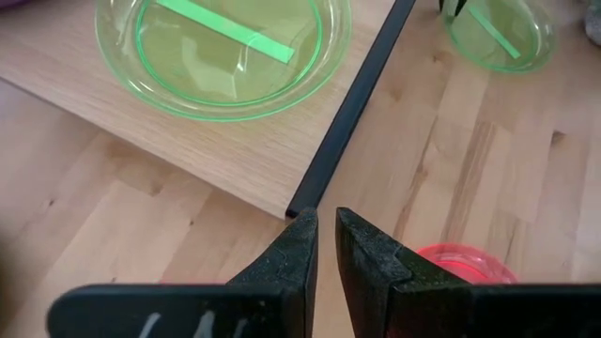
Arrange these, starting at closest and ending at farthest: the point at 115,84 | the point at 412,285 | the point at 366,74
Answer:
the point at 412,285
the point at 366,74
the point at 115,84

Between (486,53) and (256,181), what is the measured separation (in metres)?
0.388

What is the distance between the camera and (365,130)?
347mm

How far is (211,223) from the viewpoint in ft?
0.982

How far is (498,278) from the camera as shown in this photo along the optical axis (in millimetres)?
303

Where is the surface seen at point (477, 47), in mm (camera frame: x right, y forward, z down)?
(232, 400, -165)

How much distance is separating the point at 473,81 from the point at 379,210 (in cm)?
21.6

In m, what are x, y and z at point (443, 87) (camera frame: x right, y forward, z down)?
(0.174, 0.375, -0.104)

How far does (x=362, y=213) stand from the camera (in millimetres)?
316

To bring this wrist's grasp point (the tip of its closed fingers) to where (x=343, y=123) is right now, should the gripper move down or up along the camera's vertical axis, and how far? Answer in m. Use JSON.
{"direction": "up", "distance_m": 0.043}

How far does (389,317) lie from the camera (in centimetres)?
6.0

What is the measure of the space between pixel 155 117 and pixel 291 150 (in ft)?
0.271

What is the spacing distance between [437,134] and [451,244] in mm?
125

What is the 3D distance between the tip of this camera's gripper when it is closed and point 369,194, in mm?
222

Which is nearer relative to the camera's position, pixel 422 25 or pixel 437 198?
pixel 437 198

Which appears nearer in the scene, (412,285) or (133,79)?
(412,285)

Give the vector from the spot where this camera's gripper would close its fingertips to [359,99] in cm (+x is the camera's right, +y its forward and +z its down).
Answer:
(1.8, 4.5, -5.6)

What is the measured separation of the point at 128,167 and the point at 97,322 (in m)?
0.316

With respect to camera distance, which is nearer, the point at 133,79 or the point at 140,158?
the point at 133,79

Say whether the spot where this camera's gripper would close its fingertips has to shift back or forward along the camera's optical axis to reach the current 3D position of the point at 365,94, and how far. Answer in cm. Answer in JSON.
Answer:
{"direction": "forward", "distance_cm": 4.7}

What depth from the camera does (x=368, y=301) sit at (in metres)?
0.072

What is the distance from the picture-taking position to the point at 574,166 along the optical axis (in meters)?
0.356

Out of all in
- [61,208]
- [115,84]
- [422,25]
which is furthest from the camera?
[422,25]

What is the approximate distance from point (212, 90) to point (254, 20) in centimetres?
6.1

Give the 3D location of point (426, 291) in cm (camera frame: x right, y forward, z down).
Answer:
(1.9, 4.6, 1.8)

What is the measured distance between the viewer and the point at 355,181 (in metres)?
0.327

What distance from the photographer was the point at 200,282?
281 millimetres
